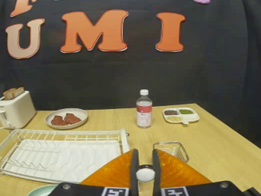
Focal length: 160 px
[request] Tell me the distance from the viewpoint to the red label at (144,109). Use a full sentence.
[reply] The camera is separated from the red label at (144,109) by 24.1 inches.
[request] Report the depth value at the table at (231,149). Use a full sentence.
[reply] The camera's distance to the table at (231,149) comes out to 17.7 inches.
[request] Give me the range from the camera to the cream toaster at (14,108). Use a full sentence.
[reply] The distance between the lens and the cream toaster at (14,108) is 22.2 inches.
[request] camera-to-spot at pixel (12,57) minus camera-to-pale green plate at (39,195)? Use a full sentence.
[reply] The depth gap between the pale green plate at (39,195) and the farther spot at pixel (12,57) is 20.2 inches.
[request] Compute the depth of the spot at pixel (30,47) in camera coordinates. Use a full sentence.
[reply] The depth at the spot at pixel (30,47) is 30.1 inches.
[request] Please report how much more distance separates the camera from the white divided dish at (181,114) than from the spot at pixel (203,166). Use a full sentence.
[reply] The extra depth of the white divided dish at (181,114) over the spot at pixel (203,166) is 14.3 inches.
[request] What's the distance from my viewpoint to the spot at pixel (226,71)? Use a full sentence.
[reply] The estimated depth of the spot at pixel (226,71) from the camera is 34.6 inches.
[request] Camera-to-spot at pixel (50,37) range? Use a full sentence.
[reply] The distance from the camera to the spot at pixel (50,37) is 29.9 inches.
